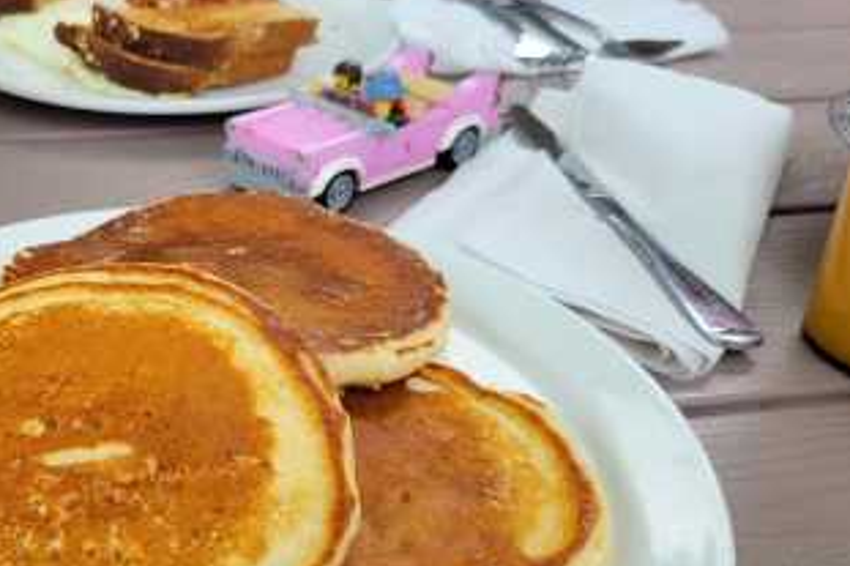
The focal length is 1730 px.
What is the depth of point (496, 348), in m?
0.564
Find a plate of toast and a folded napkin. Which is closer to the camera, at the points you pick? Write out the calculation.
Plate of toast: pixel (140, 23), depth ~ 78.0 cm
Folded napkin: pixel (651, 173), depth ~ 68.3 cm
Comparison: 68.3 < 78.0
Closer to the camera: folded napkin
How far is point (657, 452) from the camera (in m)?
0.512
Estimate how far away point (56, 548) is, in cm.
46.1
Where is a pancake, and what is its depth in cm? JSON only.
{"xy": [56, 496], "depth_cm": 46.9}
